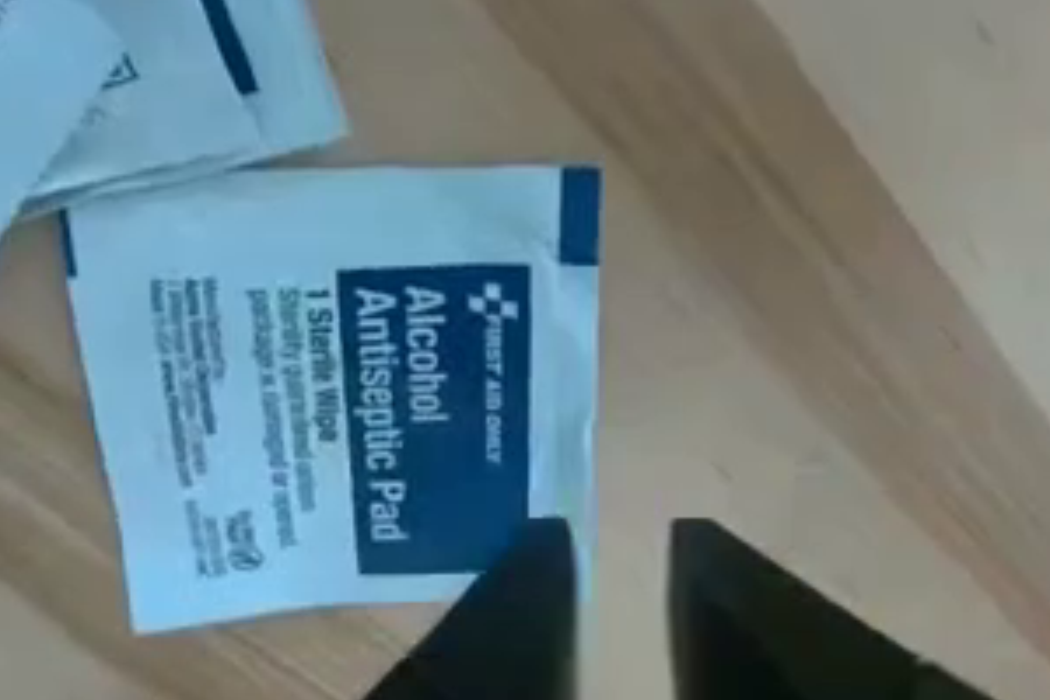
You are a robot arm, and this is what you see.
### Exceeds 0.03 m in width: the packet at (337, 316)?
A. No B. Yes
B. Yes

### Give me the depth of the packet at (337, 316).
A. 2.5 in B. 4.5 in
B. 4.5 in

